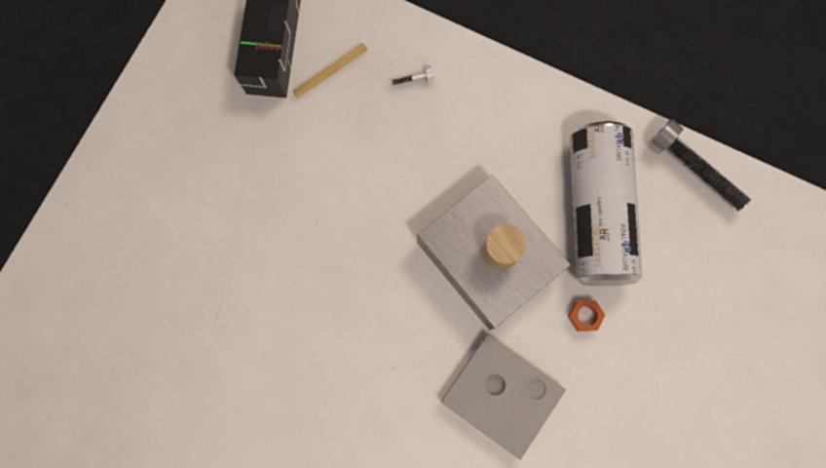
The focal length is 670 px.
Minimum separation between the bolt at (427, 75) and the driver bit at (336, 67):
38 millimeters
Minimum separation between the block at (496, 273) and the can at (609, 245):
8 millimeters
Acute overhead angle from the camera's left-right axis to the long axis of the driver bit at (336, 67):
37°
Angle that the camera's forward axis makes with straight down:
11°
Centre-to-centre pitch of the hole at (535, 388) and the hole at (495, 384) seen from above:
34 millimeters
